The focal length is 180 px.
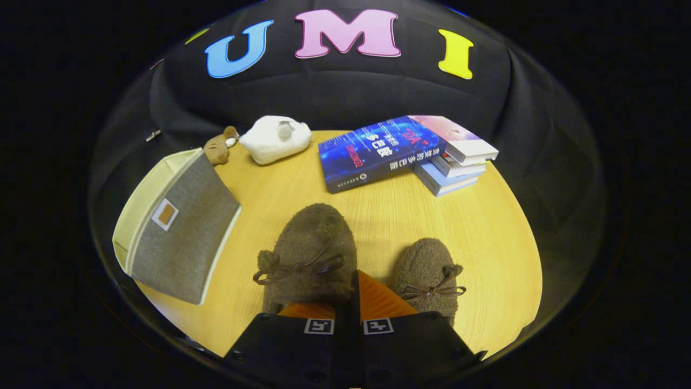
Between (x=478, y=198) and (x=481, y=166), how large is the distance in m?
0.092

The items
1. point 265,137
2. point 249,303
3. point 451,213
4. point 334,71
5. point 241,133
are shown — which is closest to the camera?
point 249,303

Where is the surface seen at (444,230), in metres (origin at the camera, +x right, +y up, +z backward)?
(0.169, -0.061, -0.282)

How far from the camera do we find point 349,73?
0.442 m

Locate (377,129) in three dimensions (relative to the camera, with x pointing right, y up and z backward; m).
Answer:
(0.068, 0.204, -0.404)

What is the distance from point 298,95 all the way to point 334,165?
408mm

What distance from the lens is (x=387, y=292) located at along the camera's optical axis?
105mm

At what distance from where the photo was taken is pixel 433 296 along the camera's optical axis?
0.471 feet

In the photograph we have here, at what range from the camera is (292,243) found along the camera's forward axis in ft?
0.458

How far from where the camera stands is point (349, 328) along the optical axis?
0.066m

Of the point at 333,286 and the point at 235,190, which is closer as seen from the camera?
the point at 333,286

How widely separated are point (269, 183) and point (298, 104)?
39.0 centimetres

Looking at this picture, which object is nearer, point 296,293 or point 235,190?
point 296,293

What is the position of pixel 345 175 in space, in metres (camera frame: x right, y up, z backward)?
(-0.007, 0.055, -0.330)

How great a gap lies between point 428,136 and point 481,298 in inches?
14.84

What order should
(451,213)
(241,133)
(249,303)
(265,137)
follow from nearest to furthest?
1. (249,303)
2. (451,213)
3. (265,137)
4. (241,133)

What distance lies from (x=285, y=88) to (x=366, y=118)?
1.089ft

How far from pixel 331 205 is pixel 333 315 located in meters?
0.262

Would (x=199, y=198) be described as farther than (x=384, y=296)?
Yes

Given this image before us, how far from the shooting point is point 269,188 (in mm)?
372

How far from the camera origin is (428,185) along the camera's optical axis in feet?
1.159

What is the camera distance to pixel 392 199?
1.109 feet

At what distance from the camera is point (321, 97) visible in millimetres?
517
